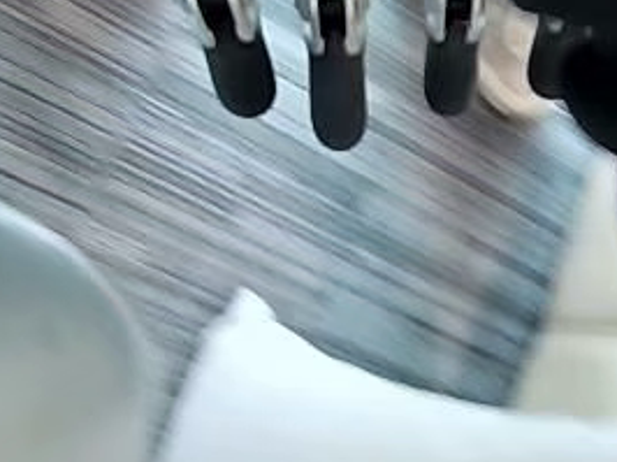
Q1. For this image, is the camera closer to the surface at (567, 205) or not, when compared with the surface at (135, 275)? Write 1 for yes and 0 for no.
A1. 0

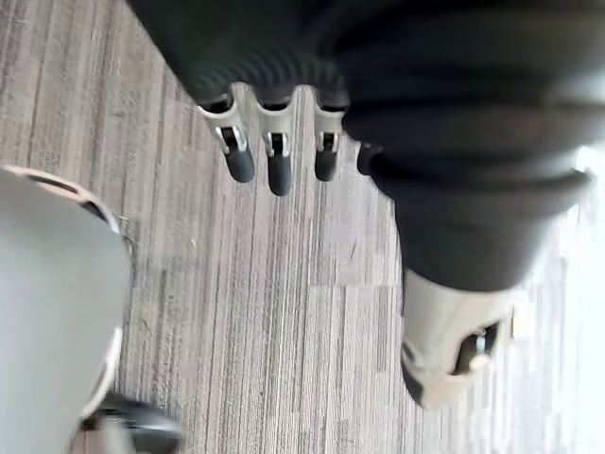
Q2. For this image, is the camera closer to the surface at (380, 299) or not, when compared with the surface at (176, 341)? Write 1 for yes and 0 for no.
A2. 0

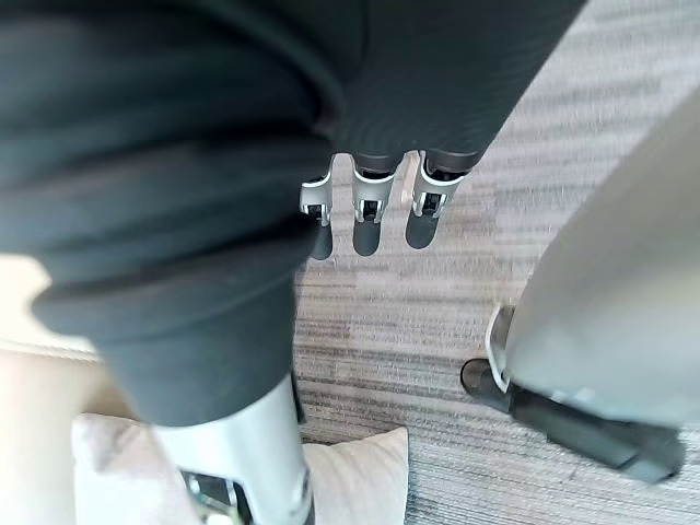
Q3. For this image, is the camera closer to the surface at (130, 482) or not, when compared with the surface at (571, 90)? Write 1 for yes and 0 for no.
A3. 1

